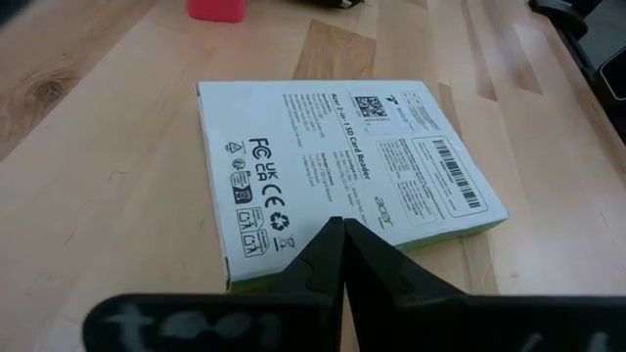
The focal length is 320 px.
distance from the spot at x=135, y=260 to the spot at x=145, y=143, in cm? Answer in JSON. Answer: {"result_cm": 4.9}
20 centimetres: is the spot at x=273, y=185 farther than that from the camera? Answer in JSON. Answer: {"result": false}
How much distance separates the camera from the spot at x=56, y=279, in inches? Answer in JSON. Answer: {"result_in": 3.8}
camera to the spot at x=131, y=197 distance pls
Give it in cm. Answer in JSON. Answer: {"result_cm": 11.4}
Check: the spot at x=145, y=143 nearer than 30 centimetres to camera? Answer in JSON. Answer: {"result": true}
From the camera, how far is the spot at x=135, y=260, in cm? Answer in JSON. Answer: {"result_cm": 10.3}
